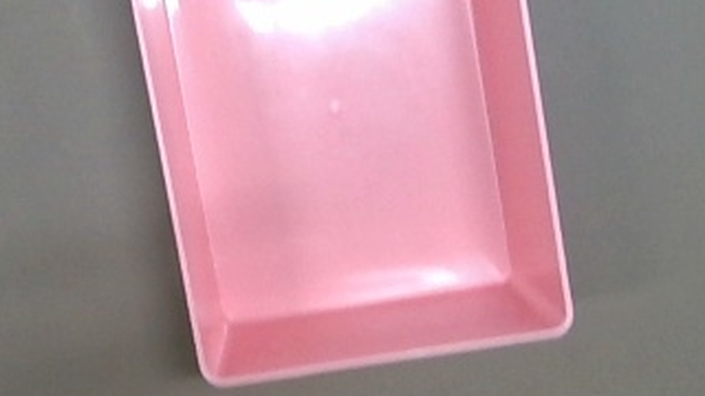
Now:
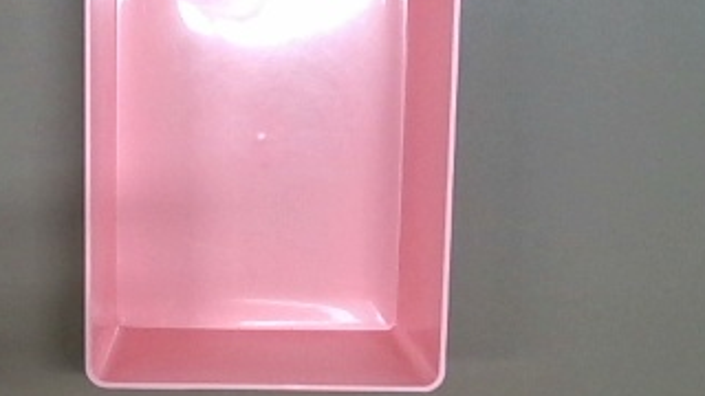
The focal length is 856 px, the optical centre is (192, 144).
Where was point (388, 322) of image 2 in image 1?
[503, 272]
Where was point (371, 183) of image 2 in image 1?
[457, 133]
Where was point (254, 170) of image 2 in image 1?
[334, 142]
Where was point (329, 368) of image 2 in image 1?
[449, 329]
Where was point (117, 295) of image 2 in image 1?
[220, 293]
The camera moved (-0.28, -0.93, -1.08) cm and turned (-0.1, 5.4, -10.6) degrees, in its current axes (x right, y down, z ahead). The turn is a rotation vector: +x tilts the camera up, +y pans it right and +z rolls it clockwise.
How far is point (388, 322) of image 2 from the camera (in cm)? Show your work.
Match in image 1: (503, 272)
Lens distortion: small
Without the rotation = (503, 272) rotated by (0.1, -5.4, 10.6) degrees = (387, 313)
Disparity in y = 313 - 322 = -9 px, too small to triangulate
Estimated depth: about 66.3 cm
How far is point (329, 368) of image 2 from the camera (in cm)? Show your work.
Match in image 1: (449, 329)
Lens distortion: small
Without the rotation = (449, 329) rotated by (0.1, -5.4, 10.6) degrees = (327, 359)
Disparity in y = 359 - 368 = -9 px, too small to triangulate
Estimated depth: about 59.9 cm
